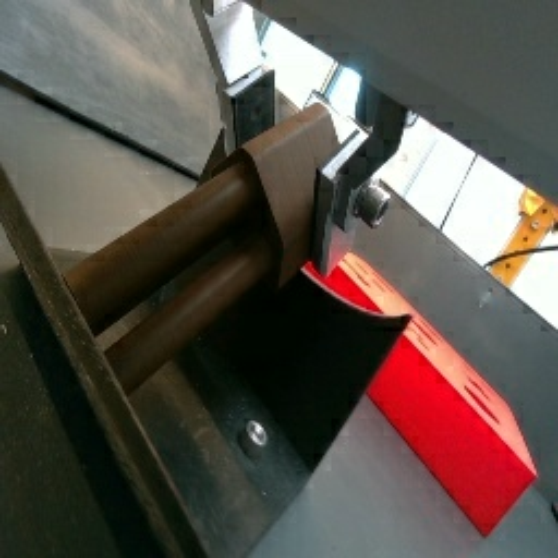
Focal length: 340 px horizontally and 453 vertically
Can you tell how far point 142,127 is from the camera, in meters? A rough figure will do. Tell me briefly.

The z-distance from the camera to point 142,127 is 0.35m.

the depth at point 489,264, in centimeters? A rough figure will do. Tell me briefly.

The distance from the camera to point 489,264 is 55cm.

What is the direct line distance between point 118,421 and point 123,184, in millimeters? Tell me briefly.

distance from point 118,421 to point 123,184 is roughly 224mm

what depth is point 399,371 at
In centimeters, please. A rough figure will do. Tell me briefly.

From the viewpoint of this photo, point 399,371 is 28cm away.

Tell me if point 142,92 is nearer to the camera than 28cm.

no

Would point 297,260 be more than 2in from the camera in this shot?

yes

